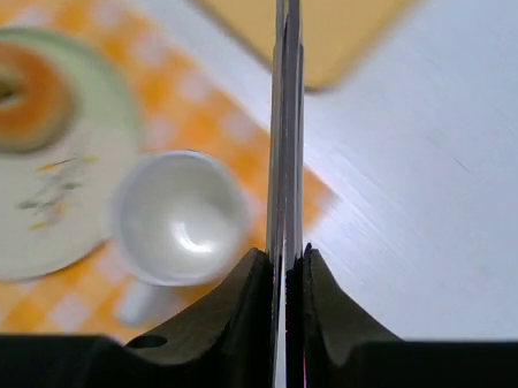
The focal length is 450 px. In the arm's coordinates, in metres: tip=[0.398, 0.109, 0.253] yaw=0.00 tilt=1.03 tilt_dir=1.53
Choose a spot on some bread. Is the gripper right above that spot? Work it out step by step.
Bread: pixel (2, 93)
Spot straight below the gripper: (276, 267)
Gap right in the picture ≈ -0.216 m
Gap up in the picture ≈ 0.132 m
Picture right, in the arm's axes = (cos(yaw), sin(yaw)) = (cos(0.00), sin(0.00)) = (1.000, 0.000)
Picture up, in the arm's axes = (-sin(yaw), cos(yaw)) = (0.000, 1.000)
Move = gap right × picture right + gap up × picture up = -0.216 × (1.000, 0.000) + 0.132 × (0.000, 1.000) = (-0.216, 0.132) m
New position = tip + move = (0.398, 0.109) + (-0.216, 0.132) = (0.182, 0.241) m
Distance to move = √((-0.216)² + 0.132²) = 0.253 m
Lined up (within 0.02 m)? 0.253 ≥ 0.02, so no
